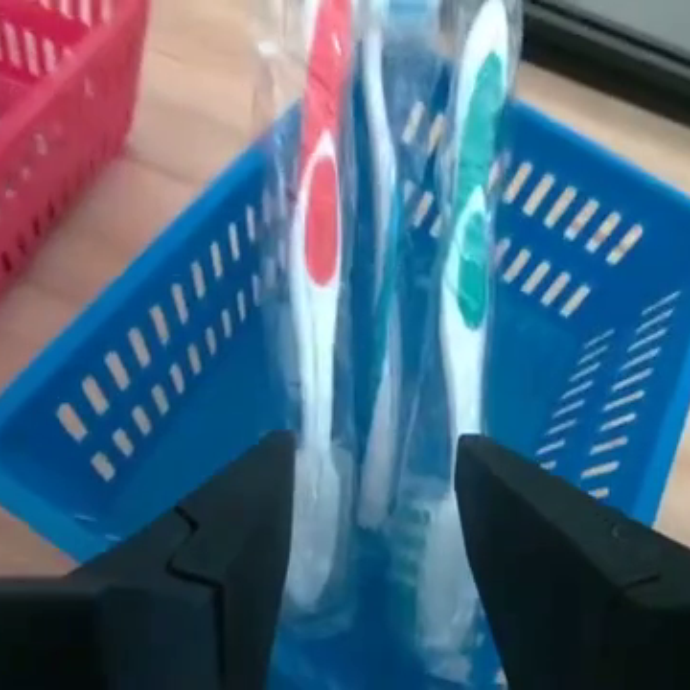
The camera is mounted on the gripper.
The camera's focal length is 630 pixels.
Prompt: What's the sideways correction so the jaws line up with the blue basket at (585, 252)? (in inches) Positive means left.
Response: -2.6

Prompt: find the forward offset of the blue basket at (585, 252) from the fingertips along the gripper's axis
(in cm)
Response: 8.8

